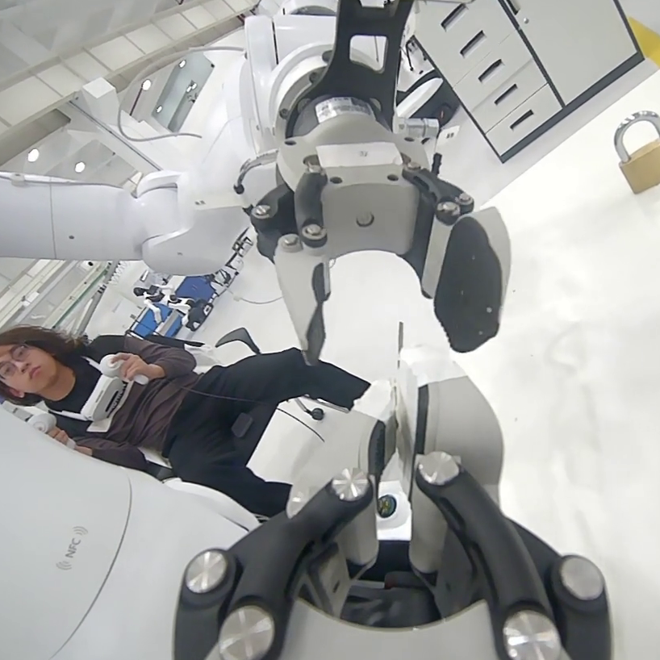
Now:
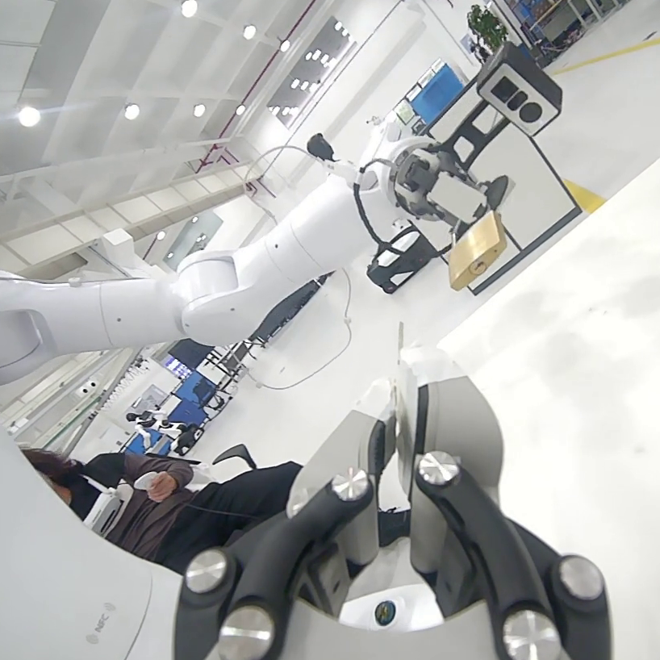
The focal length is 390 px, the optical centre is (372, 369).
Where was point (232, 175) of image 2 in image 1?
[222, 5]
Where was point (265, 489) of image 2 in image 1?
[268, 374]
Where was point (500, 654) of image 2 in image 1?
on the gripper
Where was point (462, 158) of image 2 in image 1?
out of view
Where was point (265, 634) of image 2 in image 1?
on the gripper
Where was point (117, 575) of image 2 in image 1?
[89, 493]
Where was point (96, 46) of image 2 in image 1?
out of view
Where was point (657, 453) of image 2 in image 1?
out of view
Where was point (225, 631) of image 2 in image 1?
on the gripper
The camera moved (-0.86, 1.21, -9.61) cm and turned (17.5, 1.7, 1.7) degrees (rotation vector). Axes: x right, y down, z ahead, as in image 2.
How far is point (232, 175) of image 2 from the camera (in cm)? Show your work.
Match in image 1: (222, 5)
Lens distortion: too large to triangulate
Depth ≈ 602.3 cm
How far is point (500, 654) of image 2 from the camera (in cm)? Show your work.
Match in image 1: it moves with the camera, so can't triangulate
Depth ≈ 5.4 cm
